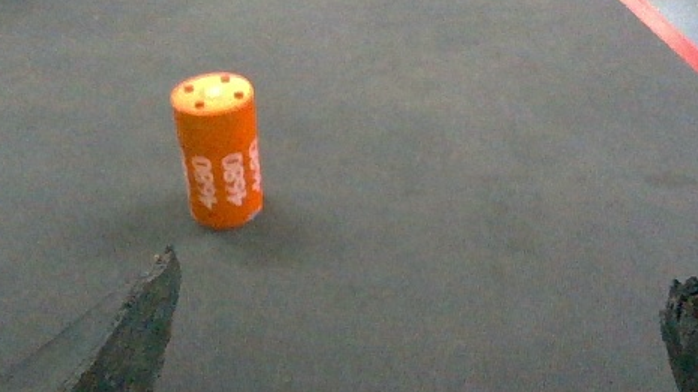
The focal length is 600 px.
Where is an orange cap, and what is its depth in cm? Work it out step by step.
Pixel: (218, 149)
Endpoints: (207, 72), (235, 227)
Apparent span = sqrt((235 - 207)**2 + (227 - 72)**2) = 158 px
Real span ~ 9.3 cm
Distance from the camera = focal length * real span / apparent span = 600 * 9.3 / 158 = 35.3 cm
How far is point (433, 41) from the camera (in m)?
0.635
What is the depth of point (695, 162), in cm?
43.4
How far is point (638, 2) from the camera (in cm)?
77.5
